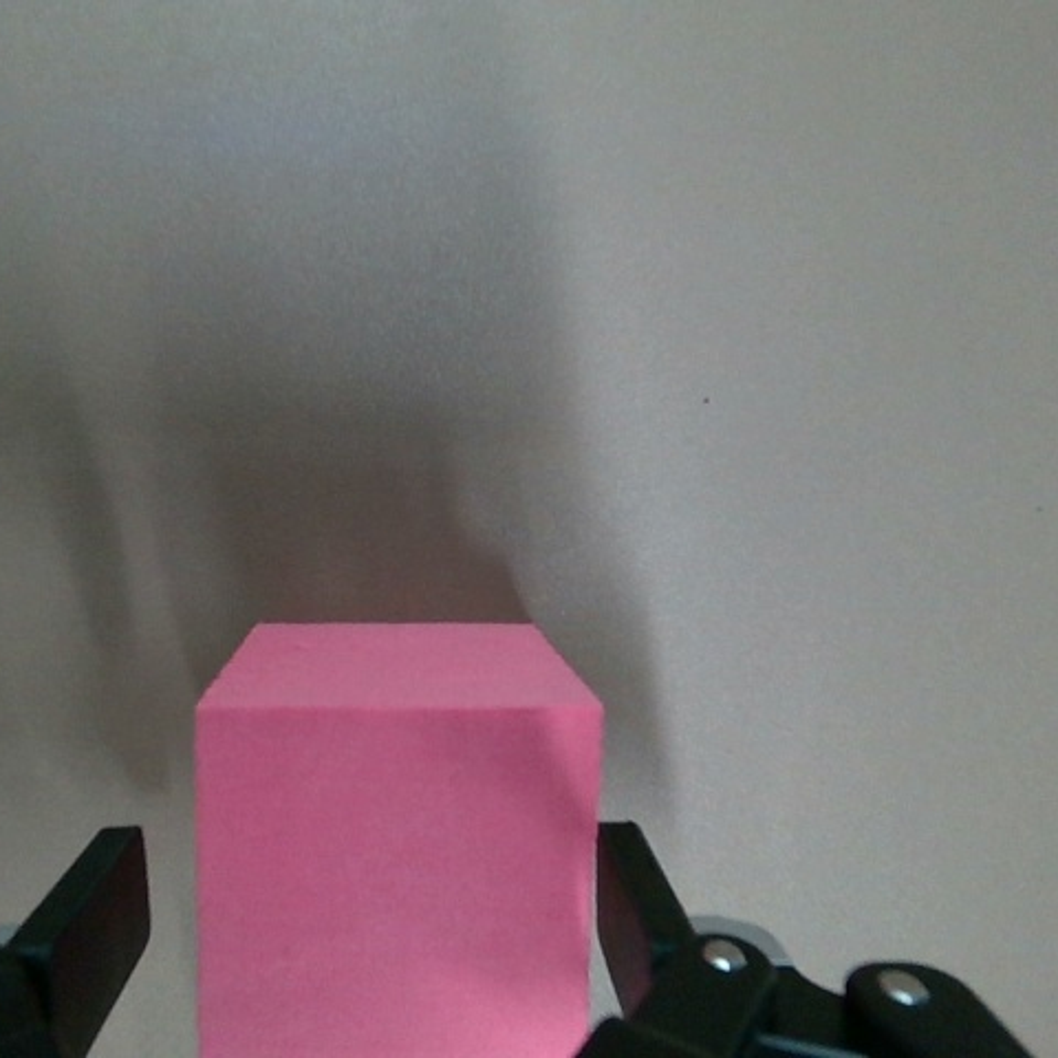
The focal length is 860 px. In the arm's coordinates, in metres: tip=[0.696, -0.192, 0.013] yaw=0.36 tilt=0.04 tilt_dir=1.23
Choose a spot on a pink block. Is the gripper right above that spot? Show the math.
Pink block: at (402, 772)
Spot straight below the gripper: (371, 843)
Error right in the image ≈ 0.006 m
Error up in the image ≈ 0.031 m
Image right, in the arm's axes = (cos(yaw), sin(yaw)) = (cos(0.36), sin(0.36)) = (0.936, 0.352)
Image up, in the arm's axes = (-sin(yaw), cos(yaw)) = (-0.352, 0.936)
Move = error right × image right + error up × image up = 0.006 × (0.936, 0.352) + 0.031 × (-0.352, 0.936) = (-0.005, 0.031) m
New position = tip + move = (0.696, -0.192) + (-0.005, 0.031) = (0.691, -0.161) m
Length of the move = √((-0.005)² + 0.031²) = 0.031 m
Lined up (within 0.02 m)? 0.031 ≥ 0.02, so no
